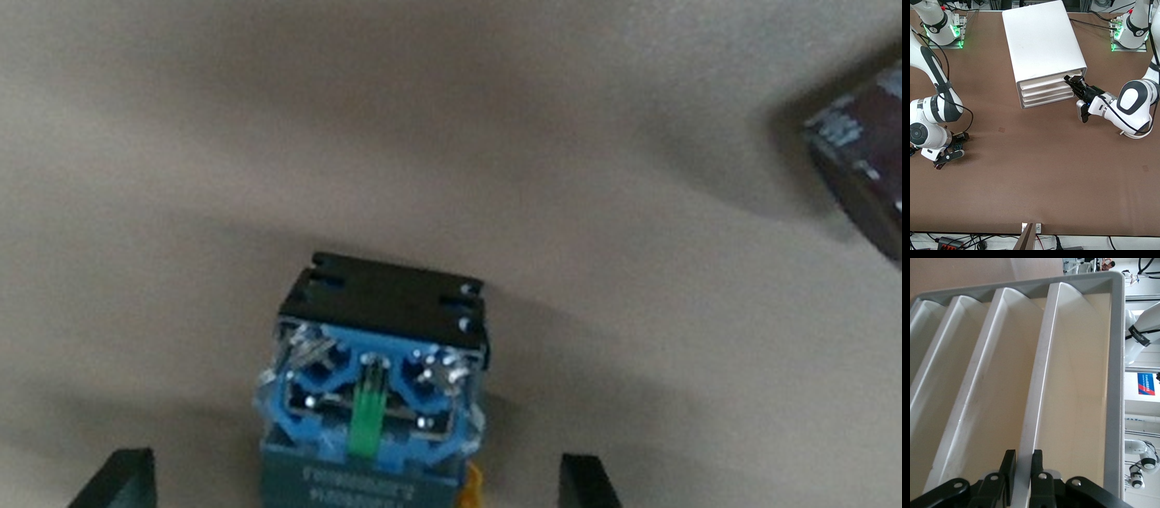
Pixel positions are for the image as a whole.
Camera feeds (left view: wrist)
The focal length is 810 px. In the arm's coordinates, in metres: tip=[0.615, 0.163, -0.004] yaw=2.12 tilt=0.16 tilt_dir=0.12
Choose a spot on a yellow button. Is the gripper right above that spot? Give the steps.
Yellow button: pixel (367, 460)
Going straight down, the gripper lands at: (363, 482)
Error right in the image ~ 0.004 m
Error up in the image ~ 0.024 m
Image right, in the arm's axes = (cos(yaw), sin(yaw)) = (cos(2.12), sin(2.12)) = (-0.522, 0.853)
Image up, in the arm's axes = (-sin(yaw), cos(yaw)) = (-0.853, -0.522)
Move = error right * image right + error up * image up = 0.004 * (-0.522, 0.853) + 0.024 * (-0.853, -0.522) = (-0.023, -0.009) m
Target = tip + move = (0.615, 0.163) + (-0.023, -0.009) = (0.592, 0.154) m
Length of the move = sqrt((-0.023)**2 + (-0.009)**2) = 0.025 m
Lined up (within 0.02 m)? 0.025 >= 0.02, so no
